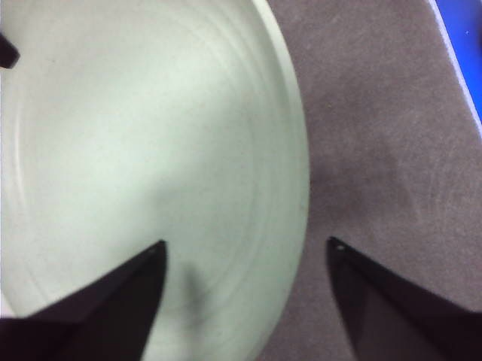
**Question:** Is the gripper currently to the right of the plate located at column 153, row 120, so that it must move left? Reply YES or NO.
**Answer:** YES

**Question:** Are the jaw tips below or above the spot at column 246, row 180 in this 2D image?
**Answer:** below

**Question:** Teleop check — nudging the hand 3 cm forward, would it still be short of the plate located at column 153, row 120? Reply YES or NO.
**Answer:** YES

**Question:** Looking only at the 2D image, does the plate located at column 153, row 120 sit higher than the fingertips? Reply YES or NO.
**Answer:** YES

